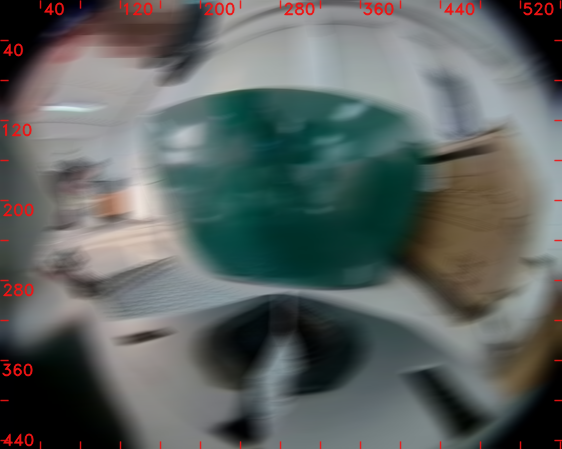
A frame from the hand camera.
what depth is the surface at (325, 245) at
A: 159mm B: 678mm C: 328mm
C

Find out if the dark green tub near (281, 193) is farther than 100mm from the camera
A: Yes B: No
A

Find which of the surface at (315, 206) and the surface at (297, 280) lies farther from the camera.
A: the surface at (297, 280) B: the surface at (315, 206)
A

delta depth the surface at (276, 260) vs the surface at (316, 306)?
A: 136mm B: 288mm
B

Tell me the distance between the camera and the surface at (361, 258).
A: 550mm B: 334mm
B

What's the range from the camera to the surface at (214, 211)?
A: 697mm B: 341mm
B

